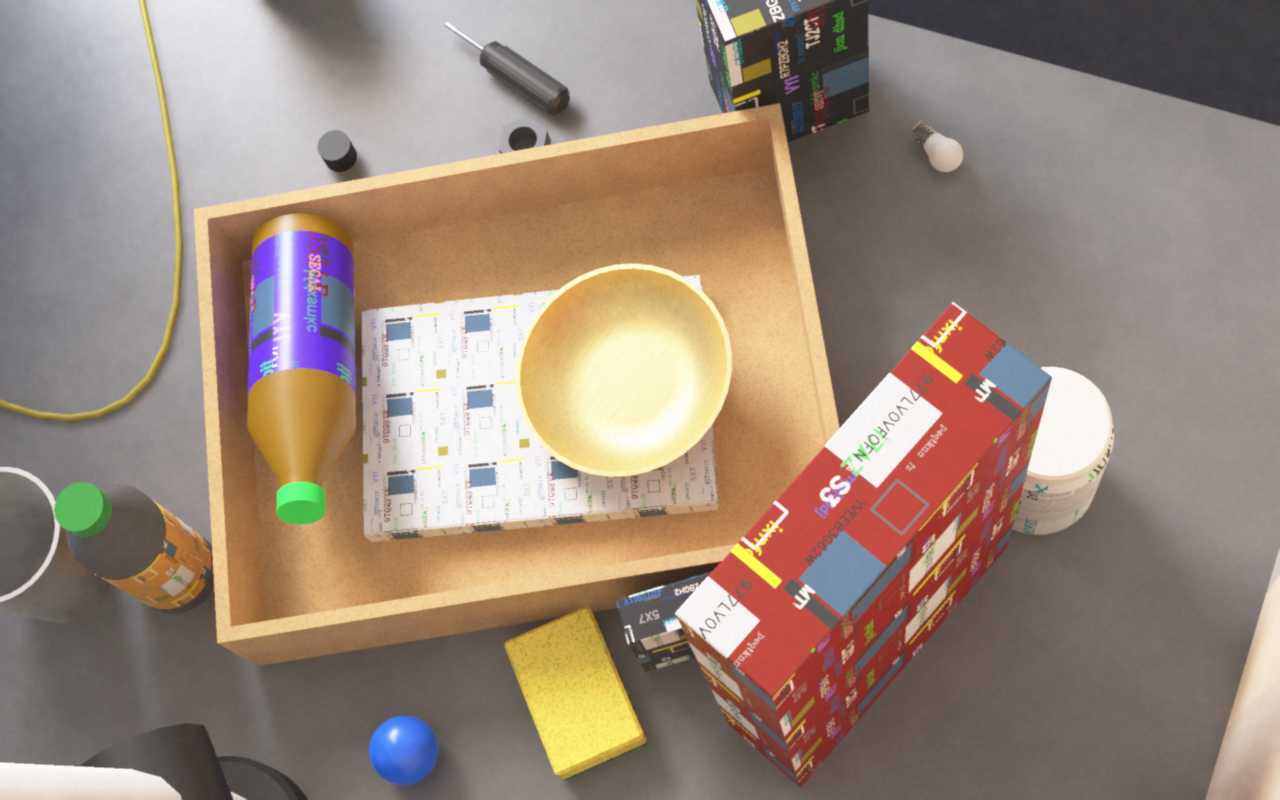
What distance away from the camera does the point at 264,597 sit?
3.938ft

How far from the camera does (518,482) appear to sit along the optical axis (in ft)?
3.89

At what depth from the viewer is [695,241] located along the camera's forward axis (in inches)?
49.08

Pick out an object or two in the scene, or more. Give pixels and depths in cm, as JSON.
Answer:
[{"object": "bottle", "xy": [302, 356], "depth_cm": 115.2}, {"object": "cup", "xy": [29, 549], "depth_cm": 122.2}]

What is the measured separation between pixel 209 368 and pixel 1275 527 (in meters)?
0.69

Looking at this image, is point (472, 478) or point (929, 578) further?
point (472, 478)

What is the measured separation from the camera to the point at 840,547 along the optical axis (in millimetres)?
837

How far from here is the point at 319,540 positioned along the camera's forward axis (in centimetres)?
120.9

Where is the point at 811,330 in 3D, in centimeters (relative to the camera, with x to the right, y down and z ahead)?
(10.8, -4.4, 113.8)

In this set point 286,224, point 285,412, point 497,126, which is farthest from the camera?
point 497,126

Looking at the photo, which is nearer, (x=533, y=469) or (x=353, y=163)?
(x=533, y=469)

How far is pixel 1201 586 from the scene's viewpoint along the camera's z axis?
1.13 meters

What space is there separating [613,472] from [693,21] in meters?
0.36

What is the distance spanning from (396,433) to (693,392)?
201mm

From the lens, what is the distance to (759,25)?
1116 mm

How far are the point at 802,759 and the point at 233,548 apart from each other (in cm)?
38.7

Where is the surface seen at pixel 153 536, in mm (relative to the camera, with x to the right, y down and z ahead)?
(-297, 83, 1106)

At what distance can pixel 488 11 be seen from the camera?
1331 millimetres
